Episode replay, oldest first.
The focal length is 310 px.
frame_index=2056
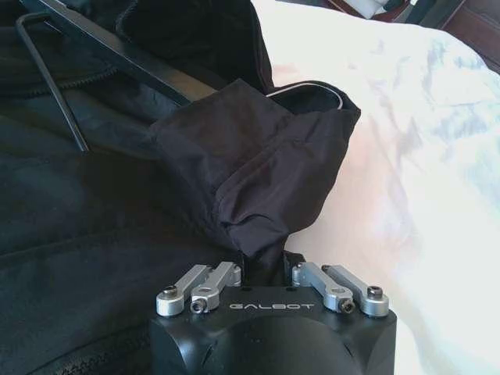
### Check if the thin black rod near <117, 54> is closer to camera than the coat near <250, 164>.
nope

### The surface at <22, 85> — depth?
0.245 metres

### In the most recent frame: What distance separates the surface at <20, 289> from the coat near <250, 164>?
0.146 metres

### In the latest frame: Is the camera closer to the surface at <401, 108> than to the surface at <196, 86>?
nope

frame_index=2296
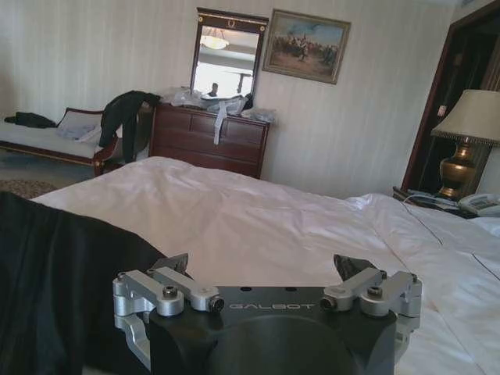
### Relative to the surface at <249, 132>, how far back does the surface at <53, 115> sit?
0.652 metres

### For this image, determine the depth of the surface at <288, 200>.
1.341 metres

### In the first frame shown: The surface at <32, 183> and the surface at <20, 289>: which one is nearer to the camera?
the surface at <20, 289>

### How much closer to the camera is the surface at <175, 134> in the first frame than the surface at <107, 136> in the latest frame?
2.631 metres

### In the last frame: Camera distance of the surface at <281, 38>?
3.217 metres

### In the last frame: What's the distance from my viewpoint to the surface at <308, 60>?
3.242 metres

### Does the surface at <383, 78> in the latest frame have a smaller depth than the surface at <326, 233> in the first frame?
nope

